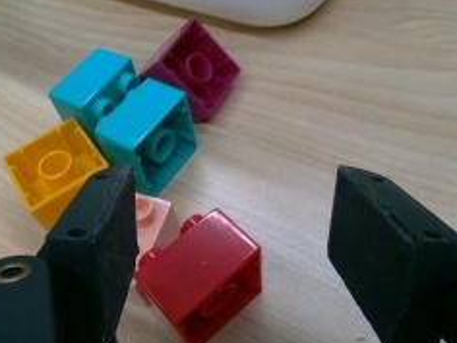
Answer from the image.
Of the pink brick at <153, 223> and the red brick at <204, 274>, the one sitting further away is the pink brick.
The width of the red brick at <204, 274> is 3.2 centimetres.
